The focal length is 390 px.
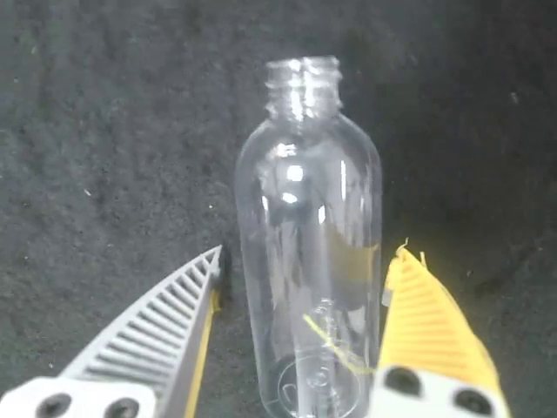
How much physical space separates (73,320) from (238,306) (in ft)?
0.233

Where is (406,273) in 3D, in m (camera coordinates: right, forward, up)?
(0.041, 0.116, -0.020)

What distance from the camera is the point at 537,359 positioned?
5.90 inches

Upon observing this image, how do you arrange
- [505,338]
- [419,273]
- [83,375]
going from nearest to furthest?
[83,375] < [419,273] < [505,338]

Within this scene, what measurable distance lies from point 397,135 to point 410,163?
0.034ft

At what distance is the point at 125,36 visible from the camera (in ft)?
0.415

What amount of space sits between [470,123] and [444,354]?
0.241 feet

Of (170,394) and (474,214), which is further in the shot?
(474,214)

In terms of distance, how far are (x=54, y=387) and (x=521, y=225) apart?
0.141 meters

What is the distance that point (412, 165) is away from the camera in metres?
0.131

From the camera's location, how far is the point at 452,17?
116 millimetres

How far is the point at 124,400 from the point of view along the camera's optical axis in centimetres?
7.1

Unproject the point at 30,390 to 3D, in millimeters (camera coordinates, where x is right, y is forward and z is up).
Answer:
(-43, 71, -34)

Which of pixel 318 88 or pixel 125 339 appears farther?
pixel 318 88

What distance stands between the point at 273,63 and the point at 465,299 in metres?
0.107

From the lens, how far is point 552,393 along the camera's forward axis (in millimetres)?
154

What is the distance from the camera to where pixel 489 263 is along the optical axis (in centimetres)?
13.9

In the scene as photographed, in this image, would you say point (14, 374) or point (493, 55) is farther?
point (14, 374)

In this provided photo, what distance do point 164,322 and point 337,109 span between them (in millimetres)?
79

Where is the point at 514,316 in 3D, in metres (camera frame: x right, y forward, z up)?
(0.090, 0.145, -0.041)

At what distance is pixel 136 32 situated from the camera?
0.413 feet

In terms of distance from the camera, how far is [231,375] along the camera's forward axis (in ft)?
0.551

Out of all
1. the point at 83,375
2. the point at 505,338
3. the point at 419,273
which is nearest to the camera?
the point at 83,375
